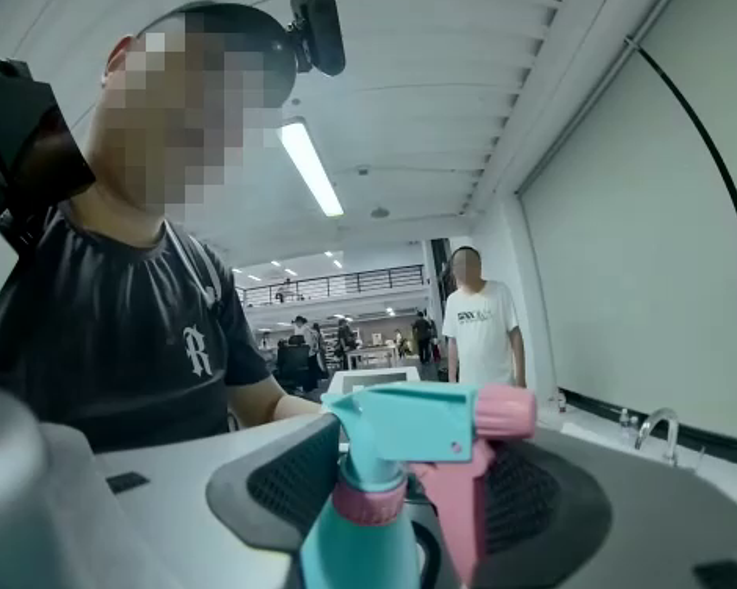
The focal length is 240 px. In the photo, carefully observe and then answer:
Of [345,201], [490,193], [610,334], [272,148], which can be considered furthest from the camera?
[345,201]

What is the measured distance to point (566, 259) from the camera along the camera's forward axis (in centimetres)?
157.8

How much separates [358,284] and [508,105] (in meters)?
3.98

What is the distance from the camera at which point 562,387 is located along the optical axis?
1.73 metres

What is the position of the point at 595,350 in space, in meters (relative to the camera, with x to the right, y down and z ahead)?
(1.725, 0.428, 1.301)

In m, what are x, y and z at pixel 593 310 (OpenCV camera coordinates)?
(1.687, 0.116, 1.313)

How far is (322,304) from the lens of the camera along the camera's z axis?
4.92 metres

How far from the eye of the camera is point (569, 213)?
1.44 meters

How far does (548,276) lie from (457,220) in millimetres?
1773

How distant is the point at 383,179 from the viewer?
247.8cm

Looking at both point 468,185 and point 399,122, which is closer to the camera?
point 399,122

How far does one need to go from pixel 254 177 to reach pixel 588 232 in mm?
3072

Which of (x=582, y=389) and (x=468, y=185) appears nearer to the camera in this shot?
(x=582, y=389)

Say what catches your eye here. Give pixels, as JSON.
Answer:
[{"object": "pink trigger", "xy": [452, 519]}]

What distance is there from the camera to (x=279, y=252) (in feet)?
12.03

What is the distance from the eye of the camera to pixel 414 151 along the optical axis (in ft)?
6.79

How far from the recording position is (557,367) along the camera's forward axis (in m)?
1.82

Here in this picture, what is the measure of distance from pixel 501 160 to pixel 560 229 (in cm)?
90.0
